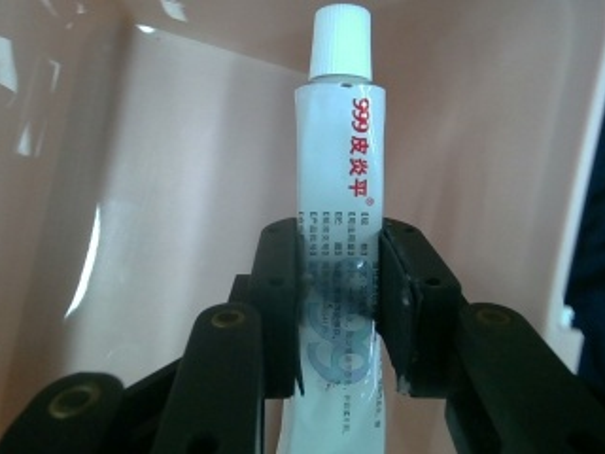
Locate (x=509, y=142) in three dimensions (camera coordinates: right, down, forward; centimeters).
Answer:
(6.0, -2.4, 11.9)

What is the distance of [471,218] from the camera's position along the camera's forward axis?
129 millimetres

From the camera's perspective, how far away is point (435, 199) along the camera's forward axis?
6.00 inches

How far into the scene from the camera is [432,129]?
16.5 centimetres

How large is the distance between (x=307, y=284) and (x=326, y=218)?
0.054 feet

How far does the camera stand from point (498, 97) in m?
0.127

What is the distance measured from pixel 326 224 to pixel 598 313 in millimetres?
268

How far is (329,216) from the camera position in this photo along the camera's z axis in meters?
0.098

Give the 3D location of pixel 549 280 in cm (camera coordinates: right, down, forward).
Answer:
(5.6, 1.2, 9.4)

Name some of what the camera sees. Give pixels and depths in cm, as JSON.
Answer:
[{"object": "white ointment tube", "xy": [343, 190], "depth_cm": 9.8}]

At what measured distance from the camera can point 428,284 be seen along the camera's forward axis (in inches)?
3.07

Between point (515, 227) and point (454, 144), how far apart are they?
1.90 inches

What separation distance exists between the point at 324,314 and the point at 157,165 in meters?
0.127

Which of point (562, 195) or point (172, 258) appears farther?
point (172, 258)

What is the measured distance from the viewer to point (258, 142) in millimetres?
201

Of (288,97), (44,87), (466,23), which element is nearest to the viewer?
(466,23)

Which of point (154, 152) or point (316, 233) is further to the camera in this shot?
point (154, 152)

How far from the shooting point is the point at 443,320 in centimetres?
7.6
